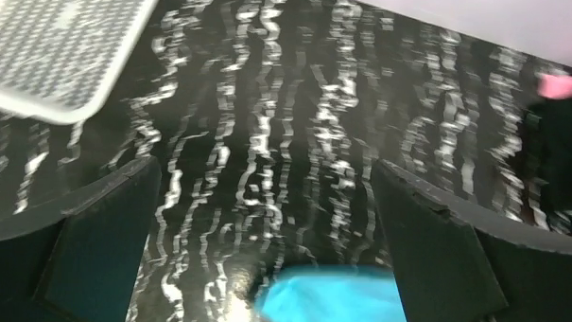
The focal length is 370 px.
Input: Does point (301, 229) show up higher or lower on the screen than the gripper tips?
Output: Lower.
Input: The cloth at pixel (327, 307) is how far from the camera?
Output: 46.2 cm.
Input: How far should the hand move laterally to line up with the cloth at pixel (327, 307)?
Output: 7.3 cm right.
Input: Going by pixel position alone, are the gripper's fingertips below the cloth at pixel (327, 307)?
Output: No.
